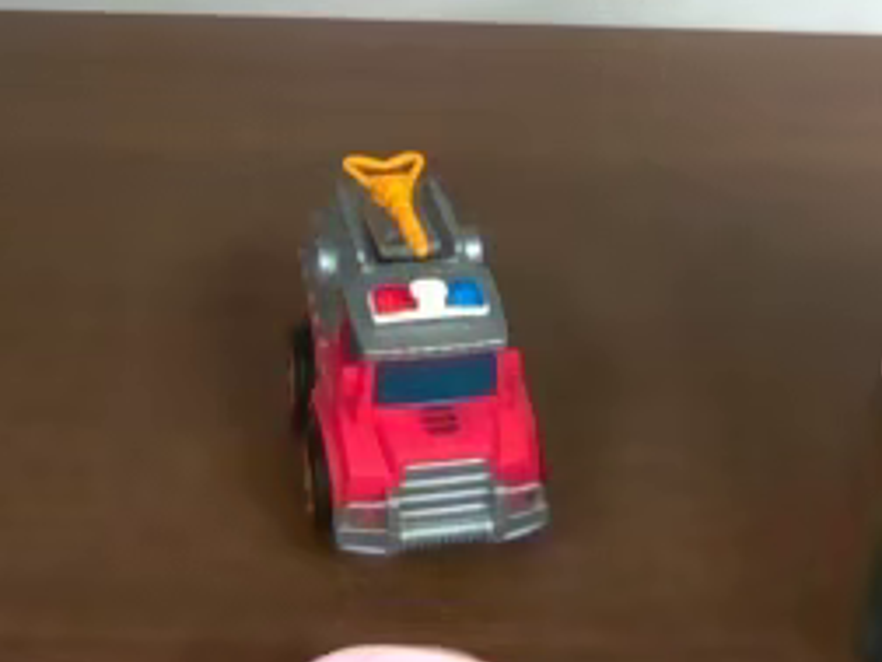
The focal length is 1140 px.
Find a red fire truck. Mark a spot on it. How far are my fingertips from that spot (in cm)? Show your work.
Where the fingertips would meet: pixel (322, 569), depth ≈ 9.5 cm
Red fire truck: pixel (411, 397), depth ≈ 29.7 cm
Ahead = object depth - fingertip depth = 29.7 - 9.5 = 20.2 cm
Right of the fingertips ≈ 2.1 cm
Down from the fingertips ≈ 2.6 cm
Total distance = sqrt(ahead^2 + right^2 + down^2) = sqrt(20.2^2 + 2.1^2 + 2.6^2) = 20.5 cm
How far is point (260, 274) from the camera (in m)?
0.417
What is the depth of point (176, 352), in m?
0.379
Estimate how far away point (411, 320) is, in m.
0.298
